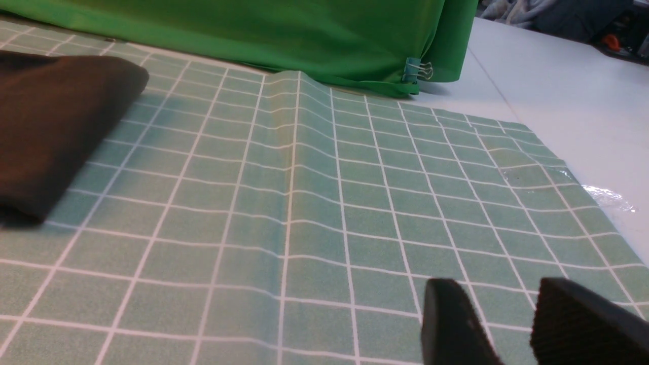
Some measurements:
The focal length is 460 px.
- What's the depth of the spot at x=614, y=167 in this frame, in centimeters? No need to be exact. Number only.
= 63
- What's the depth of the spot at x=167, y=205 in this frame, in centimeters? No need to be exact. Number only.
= 36
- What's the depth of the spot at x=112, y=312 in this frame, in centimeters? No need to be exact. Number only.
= 27
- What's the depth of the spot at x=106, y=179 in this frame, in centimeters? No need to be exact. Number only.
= 37
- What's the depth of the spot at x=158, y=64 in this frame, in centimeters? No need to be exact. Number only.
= 57
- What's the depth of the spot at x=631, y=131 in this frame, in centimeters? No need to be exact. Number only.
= 78
